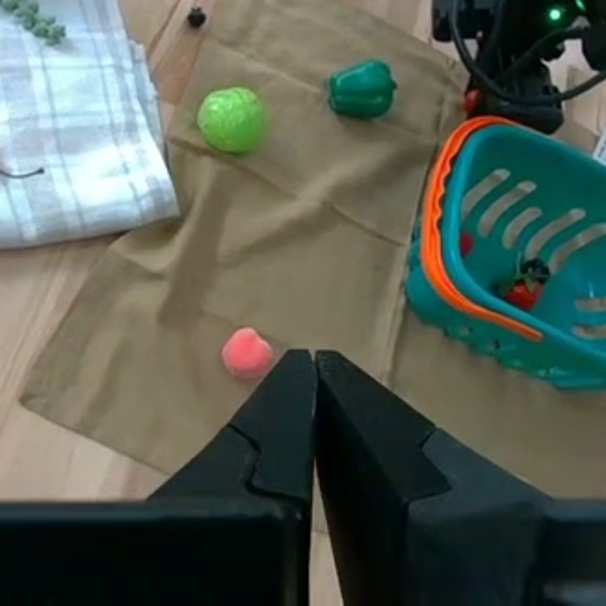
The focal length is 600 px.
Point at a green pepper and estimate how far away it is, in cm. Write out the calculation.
Pixel: (361, 84)
Opposite edges: (329, 89), (393, 89)
Apparent span = 393 - 329 = 64 px
Actual span: about 5.2 cm
Distance = focal length * actual span / apparent span = 600 * 5.2 / 64 = 48.8 cm
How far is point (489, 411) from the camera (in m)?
0.473
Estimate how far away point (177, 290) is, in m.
0.410
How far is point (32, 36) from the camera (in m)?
0.419
